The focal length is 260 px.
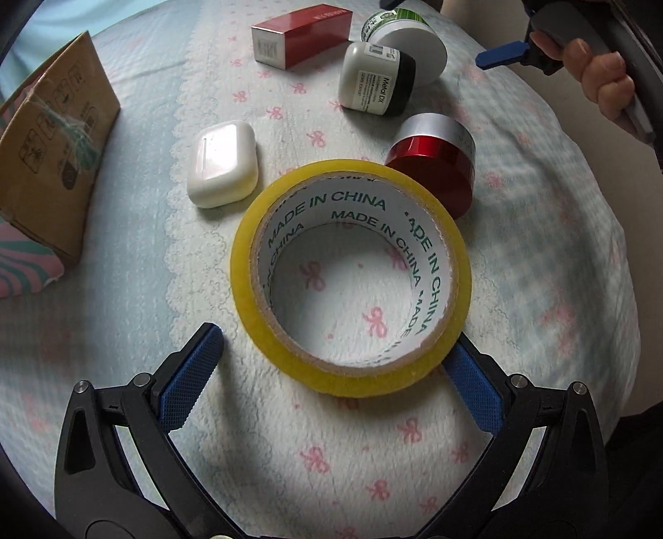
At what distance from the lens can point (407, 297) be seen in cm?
12.7

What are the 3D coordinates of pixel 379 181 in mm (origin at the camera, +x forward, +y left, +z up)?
(107, -21, 31)

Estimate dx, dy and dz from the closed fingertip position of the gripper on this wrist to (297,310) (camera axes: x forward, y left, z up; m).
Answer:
(-0.012, 0.016, 0.007)

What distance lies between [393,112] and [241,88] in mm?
124

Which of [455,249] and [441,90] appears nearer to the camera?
[455,249]

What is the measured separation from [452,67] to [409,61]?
0.149m

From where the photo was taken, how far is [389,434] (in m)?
0.098

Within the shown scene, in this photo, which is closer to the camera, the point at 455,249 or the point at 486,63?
the point at 455,249

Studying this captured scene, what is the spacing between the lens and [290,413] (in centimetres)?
10.0

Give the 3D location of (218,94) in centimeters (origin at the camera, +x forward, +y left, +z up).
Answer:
(16.6, 9.4, 13.1)

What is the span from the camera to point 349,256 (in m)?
0.131

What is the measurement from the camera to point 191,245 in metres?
0.125

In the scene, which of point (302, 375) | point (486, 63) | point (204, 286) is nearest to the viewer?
point (302, 375)

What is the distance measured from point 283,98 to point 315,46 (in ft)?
0.276

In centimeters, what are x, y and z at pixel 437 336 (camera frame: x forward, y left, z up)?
(8.4, -3.8, -3.0)

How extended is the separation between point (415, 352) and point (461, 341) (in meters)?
0.026

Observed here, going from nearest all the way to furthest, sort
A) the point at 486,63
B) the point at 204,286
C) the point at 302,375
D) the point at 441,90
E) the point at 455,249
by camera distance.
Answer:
the point at 302,375
the point at 455,249
the point at 204,286
the point at 486,63
the point at 441,90

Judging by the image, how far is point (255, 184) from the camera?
134 mm

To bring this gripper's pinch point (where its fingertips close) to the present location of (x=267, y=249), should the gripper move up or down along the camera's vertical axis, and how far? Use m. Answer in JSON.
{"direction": "up", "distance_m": 0.036}

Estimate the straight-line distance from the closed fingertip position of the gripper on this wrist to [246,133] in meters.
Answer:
0.120

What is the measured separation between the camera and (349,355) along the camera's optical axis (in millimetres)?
114

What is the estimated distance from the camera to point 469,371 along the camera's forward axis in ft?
0.256

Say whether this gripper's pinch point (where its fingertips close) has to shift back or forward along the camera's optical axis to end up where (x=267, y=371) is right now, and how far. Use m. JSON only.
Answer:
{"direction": "back", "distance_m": 0.023}

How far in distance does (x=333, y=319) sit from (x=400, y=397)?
52mm

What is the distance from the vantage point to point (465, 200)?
0.399 feet

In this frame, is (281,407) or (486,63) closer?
(281,407)

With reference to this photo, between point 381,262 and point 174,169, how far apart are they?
0.145m
